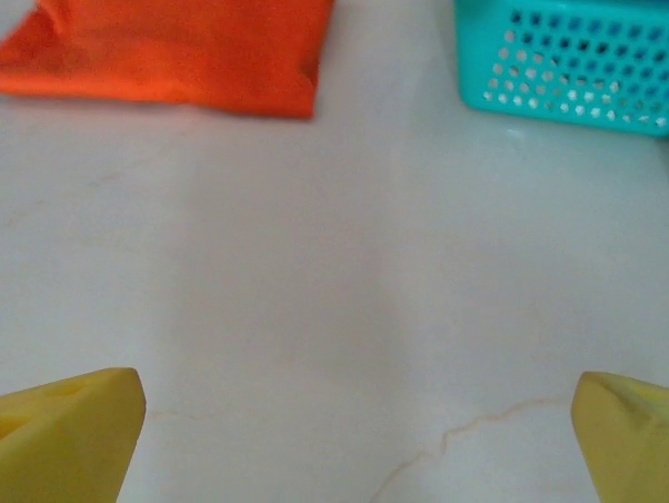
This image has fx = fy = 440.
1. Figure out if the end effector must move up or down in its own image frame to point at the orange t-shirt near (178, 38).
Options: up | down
up
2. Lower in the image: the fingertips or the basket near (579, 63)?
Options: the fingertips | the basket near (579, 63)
the fingertips
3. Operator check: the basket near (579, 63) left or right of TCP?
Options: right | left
right
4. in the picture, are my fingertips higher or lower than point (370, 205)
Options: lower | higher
lower
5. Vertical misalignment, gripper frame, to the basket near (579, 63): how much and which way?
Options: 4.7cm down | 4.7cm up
4.7cm up
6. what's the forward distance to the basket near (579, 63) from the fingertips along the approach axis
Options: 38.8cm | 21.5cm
21.5cm
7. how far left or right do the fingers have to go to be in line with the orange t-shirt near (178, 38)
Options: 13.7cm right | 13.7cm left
13.7cm left
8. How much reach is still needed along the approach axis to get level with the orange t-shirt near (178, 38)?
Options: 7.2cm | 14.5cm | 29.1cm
29.1cm
